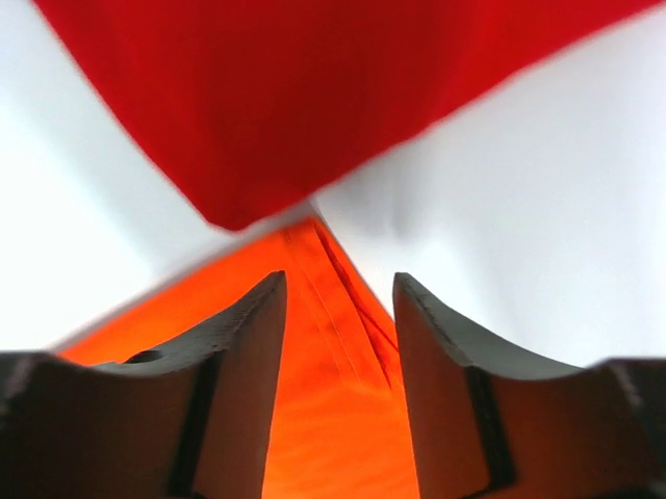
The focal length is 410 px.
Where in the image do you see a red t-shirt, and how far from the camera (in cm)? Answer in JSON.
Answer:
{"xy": [291, 95], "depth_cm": 14.3}

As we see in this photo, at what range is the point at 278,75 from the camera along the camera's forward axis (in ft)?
0.46

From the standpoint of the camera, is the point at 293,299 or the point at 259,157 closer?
the point at 259,157

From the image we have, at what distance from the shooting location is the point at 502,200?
0.556 feet

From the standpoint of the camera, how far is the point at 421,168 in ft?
0.55

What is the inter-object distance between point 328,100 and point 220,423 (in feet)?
0.38

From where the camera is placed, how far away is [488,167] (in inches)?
6.42

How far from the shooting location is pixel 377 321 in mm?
206

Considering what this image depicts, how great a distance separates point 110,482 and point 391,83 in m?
0.14

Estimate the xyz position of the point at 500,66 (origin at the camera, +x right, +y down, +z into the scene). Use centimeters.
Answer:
(5.9, -7.0, 14.0)

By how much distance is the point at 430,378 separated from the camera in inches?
3.62

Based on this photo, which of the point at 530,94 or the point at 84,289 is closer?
the point at 530,94

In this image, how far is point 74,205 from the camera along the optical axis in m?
0.19

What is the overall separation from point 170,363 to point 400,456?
23.9cm

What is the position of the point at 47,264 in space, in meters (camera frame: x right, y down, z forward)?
(-0.161, 0.004, 0.213)

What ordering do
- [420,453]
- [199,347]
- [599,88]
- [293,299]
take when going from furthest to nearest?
[293,299] → [599,88] → [420,453] → [199,347]

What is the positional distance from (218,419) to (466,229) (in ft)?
0.46

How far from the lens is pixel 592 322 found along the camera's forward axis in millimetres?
198
